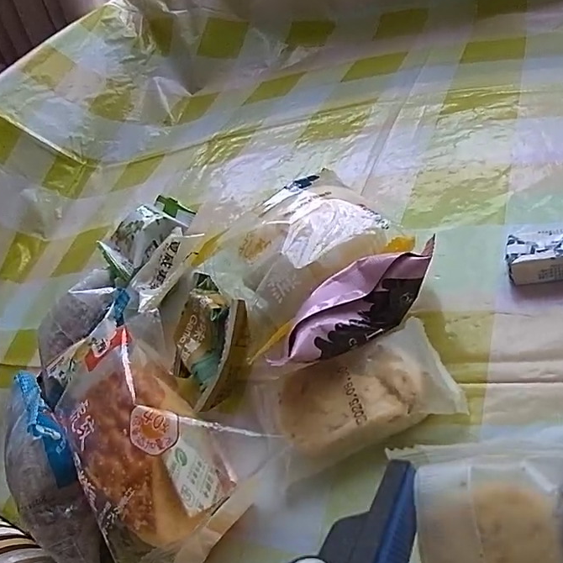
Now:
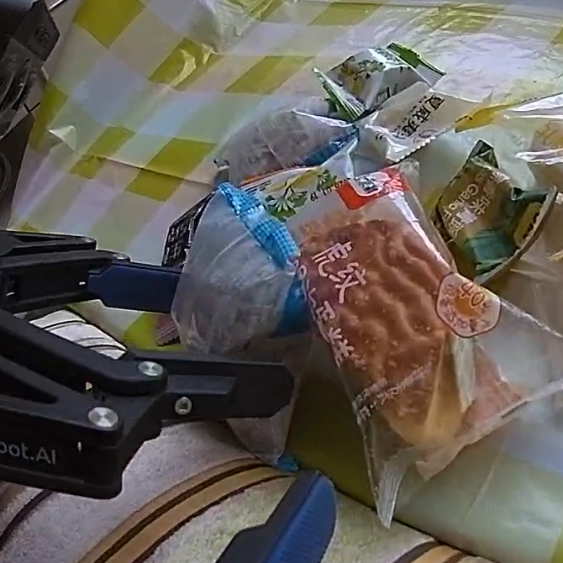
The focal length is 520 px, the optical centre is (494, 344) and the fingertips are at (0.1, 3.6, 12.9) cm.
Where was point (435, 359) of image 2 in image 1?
[150, 478]
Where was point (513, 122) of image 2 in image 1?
[226, 245]
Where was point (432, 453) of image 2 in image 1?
[176, 554]
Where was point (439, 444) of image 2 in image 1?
[179, 546]
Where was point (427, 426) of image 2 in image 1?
[163, 533]
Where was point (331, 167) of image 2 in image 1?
[96, 334]
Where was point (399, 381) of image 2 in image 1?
[118, 502]
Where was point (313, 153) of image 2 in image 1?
[94, 322]
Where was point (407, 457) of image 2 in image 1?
[155, 561]
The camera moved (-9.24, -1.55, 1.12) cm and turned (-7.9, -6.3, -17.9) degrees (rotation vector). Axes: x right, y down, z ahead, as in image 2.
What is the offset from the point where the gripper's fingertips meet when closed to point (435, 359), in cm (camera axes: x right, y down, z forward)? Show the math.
In image 1: (150, 478)
Lens distortion: too large to triangulate
Depth by eye ~ 15.4 cm
Right of the camera = (x - centre x) * depth / focal length = (435 - 494) * 15.4 / 520 = -1.7 cm
Down from the camera = (y - centre y) * depth / focal length = (359 - 344) * 15.4 / 520 = 0.4 cm
From the fingertips = (right, down, depth) - fingertips = (-1.7, 0.4, 15.4) - (0.1, 3.6, 12.9) = (-1.8, -3.2, 2.5) cm
Between the fingers? no
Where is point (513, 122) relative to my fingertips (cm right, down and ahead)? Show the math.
In image 1: (226, 245)
Lens distortion: too large to triangulate
Depth by eye ~ 22.4 cm
Right of the camera ~ 0.9 cm
Down from the camera ~ -10.2 cm
From the fingertips = (right, down, depth) - fingertips = (0.9, -10.2, 22.4) - (0.1, 3.6, 12.9) = (0.8, -13.8, 9.5) cm
Between the fingers? no
